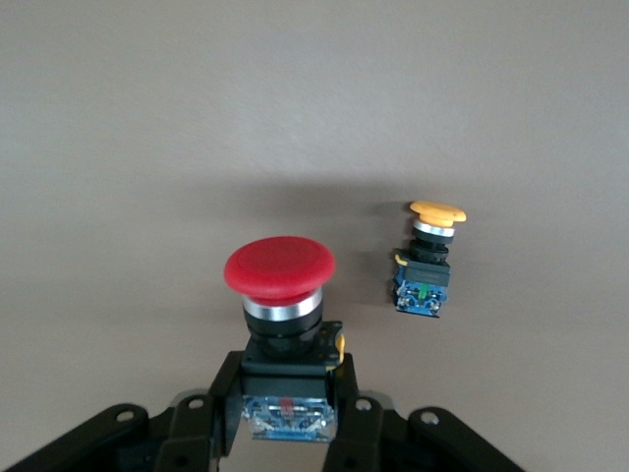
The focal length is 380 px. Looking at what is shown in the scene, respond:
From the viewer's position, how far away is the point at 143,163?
0.285 m

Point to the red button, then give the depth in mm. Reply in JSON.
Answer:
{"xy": [280, 266], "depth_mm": 130}

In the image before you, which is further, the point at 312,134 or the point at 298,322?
the point at 312,134

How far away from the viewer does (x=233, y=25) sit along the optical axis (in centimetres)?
26.4

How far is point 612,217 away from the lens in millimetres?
287

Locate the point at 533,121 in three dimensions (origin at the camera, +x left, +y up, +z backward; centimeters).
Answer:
(-15.7, 8.4, -27.4)

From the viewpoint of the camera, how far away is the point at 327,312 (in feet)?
1.004

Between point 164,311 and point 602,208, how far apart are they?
352mm

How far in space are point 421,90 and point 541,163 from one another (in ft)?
0.344

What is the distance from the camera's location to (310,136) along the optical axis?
279 mm

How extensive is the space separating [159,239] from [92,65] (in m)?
0.134

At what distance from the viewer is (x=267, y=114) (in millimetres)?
276

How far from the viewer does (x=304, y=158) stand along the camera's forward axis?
28.2cm

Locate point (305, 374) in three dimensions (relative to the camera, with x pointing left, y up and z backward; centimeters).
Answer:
(0.4, -4.9, -13.6)

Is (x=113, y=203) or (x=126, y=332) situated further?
(x=126, y=332)

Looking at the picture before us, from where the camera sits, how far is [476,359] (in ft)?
1.026

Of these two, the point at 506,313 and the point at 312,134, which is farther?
the point at 506,313

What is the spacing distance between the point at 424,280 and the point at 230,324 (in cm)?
15.7

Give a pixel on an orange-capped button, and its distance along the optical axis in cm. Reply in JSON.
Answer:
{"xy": [431, 247], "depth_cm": 26.9}
